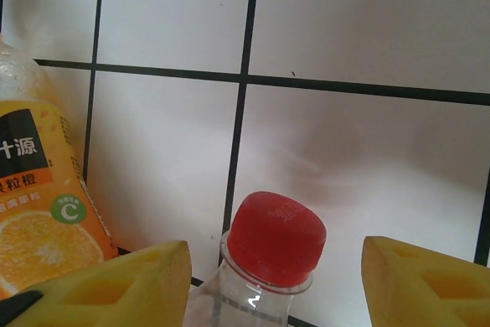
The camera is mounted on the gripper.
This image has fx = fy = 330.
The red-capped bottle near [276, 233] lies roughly 7 mm from the fingertips.
